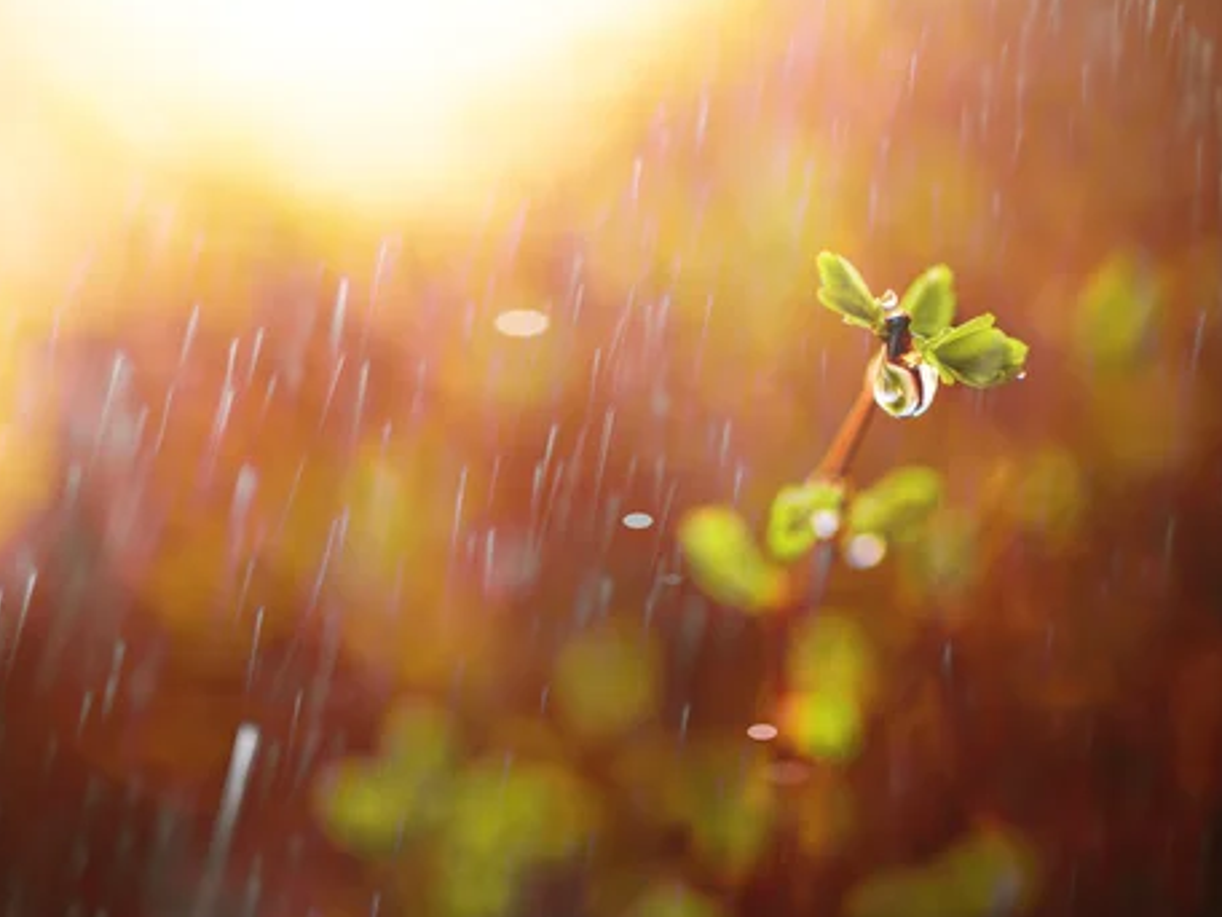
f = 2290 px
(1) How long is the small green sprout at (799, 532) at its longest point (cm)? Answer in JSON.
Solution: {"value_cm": 2.6}
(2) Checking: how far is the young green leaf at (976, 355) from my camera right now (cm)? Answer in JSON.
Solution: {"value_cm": 20.8}
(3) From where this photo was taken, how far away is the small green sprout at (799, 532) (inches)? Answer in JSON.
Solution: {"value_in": 8.8}
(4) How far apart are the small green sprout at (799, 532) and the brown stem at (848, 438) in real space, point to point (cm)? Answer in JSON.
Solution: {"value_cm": 1.0}
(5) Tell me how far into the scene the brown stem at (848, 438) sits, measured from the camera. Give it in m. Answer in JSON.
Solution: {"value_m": 0.223}
